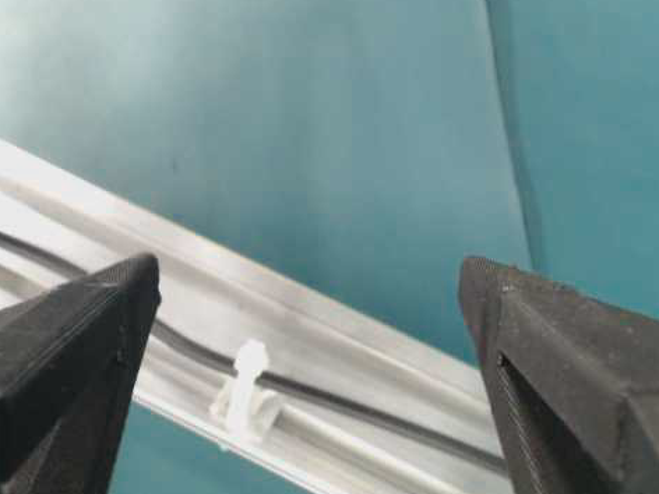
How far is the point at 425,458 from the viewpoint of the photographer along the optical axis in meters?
0.31

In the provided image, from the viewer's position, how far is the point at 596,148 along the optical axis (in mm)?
374

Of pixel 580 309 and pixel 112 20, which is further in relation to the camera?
pixel 112 20

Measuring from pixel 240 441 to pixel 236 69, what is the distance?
15.9cm

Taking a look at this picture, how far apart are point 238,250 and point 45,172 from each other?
0.08 meters

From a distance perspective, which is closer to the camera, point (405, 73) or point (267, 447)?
point (267, 447)

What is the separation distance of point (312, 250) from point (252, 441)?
3.27 inches

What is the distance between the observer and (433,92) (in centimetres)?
37.8

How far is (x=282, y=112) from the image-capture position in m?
0.37

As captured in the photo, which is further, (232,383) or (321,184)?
(321,184)

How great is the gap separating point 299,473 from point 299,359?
40 mm

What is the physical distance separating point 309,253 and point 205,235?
0.134ft

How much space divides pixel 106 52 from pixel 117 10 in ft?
0.07

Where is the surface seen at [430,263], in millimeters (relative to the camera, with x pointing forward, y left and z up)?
(352, -39, -6)

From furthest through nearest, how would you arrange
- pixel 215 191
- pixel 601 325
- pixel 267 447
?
pixel 215 191
pixel 267 447
pixel 601 325

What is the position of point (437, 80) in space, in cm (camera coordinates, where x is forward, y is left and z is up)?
(38.0, -4.5, 7.0)

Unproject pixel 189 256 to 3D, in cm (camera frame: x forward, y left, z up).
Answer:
(32.5, 5.0, -0.3)

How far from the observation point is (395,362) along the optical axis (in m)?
0.32

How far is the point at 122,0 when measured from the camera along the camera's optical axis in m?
0.39

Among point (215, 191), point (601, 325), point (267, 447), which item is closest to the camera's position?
point (601, 325)

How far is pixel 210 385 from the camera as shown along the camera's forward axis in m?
0.31

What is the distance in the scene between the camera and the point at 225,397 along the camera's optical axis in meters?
0.31

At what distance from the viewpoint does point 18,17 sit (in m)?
0.38
